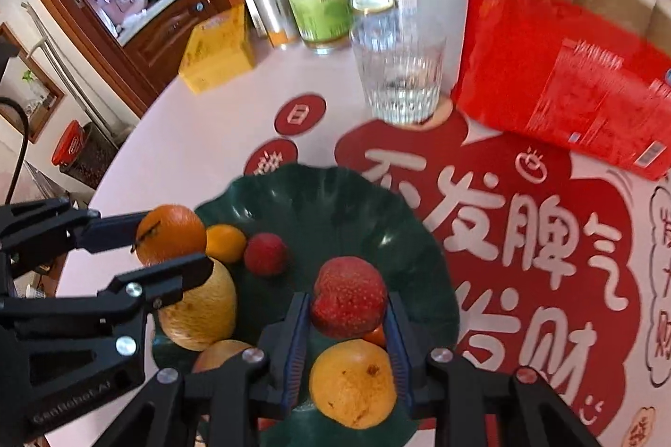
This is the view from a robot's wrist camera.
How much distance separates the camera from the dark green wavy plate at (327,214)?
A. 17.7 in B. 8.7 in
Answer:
B.
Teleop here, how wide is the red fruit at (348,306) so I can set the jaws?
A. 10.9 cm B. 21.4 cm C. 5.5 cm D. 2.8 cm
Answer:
D.
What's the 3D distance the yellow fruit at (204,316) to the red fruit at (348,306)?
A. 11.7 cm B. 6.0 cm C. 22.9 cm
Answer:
A.
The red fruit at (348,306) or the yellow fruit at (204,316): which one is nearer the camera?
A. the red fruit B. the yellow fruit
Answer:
A.
